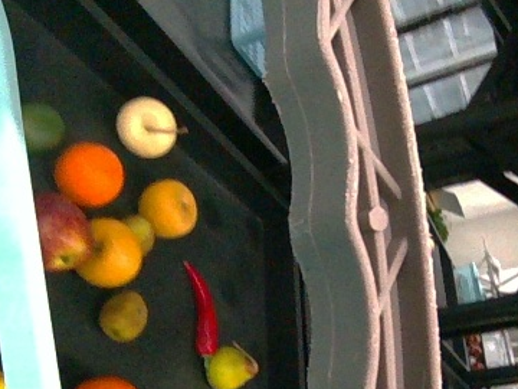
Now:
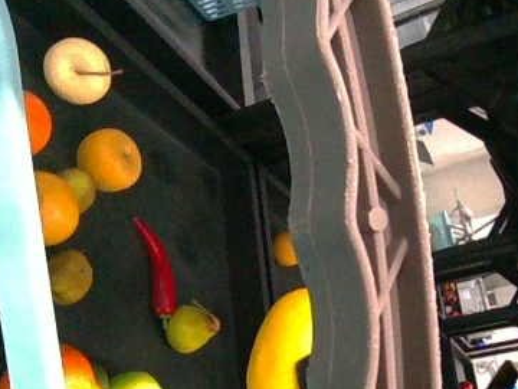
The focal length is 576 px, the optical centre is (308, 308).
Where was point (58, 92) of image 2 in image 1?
[129, 146]
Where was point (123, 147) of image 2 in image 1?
[181, 197]
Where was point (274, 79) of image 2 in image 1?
on the gripper
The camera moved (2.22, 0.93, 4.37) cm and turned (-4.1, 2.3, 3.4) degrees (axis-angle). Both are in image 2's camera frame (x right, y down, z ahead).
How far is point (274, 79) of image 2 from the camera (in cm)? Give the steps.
In image 1: it moves with the camera, so can't triangulate
Depth ≈ 7.3 cm
